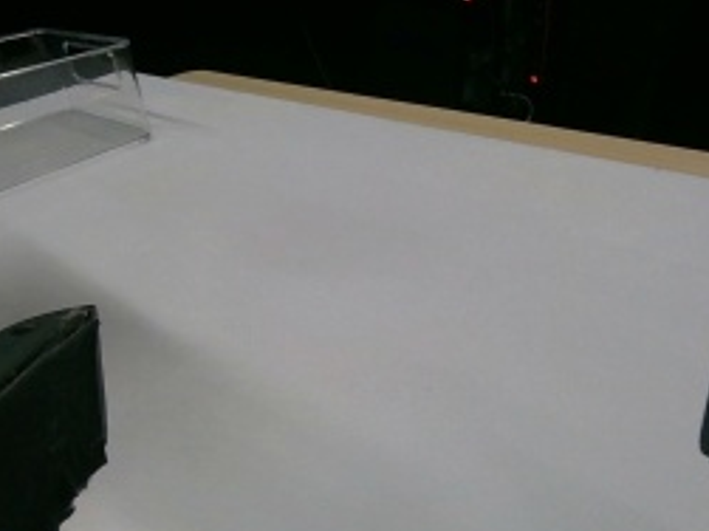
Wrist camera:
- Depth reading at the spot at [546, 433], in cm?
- The spot at [546, 433] sits about 21.5 cm away.
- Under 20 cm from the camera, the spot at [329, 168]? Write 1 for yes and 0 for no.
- 0
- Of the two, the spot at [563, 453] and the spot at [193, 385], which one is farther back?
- The spot at [193, 385], it's more distant.
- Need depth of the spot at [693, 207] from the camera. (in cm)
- Depth: 34.3 cm.
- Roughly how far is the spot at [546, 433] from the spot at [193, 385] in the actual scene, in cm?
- Best guess: 13.7 cm.
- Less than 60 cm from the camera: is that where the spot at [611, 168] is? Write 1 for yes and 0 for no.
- 1
